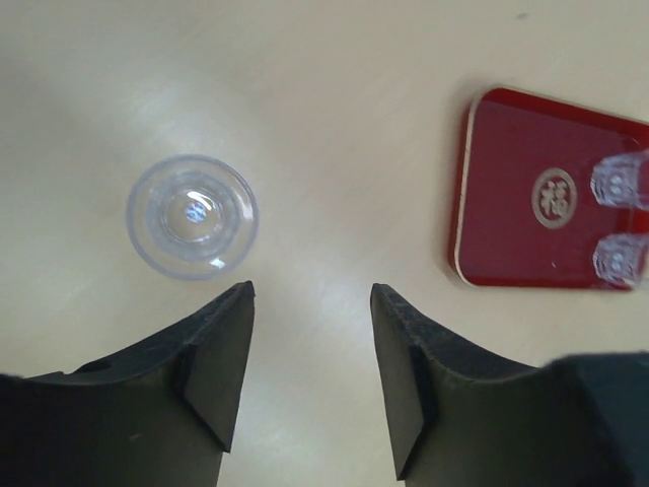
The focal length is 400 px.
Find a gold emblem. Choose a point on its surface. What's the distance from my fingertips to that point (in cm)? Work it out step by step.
Where the fingertips would meet: at (311, 292), depth ≈ 14.9 cm
Gold emblem: at (555, 190), depth ≈ 36.8 cm
Ahead = object depth - fingertip depth = 36.8 - 14.9 = 21.9 cm
Right of the fingertips ≈ 21.9 cm
Down from the fingertips ≈ -7.1 cm
Straight-line distance = √(ahead² + right² + down²) = √(21.9² + 21.9² + (-7.1)²) = 31.8 cm
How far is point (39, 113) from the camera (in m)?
0.229
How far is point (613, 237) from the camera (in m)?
0.393
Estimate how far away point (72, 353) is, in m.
0.246
